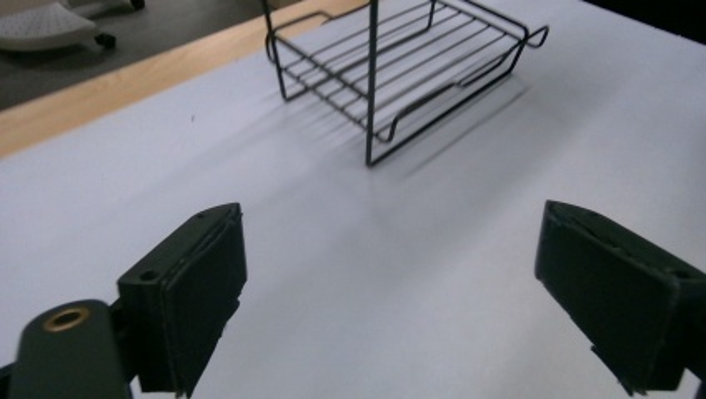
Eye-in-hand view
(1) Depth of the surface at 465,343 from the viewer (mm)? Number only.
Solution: 196
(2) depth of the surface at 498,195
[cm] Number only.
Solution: 25.9
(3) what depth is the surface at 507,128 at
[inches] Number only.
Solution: 11.9
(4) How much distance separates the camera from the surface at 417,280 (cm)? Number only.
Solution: 21.8
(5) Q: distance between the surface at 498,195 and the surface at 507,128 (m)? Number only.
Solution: 0.076
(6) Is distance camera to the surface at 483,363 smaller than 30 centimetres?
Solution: yes
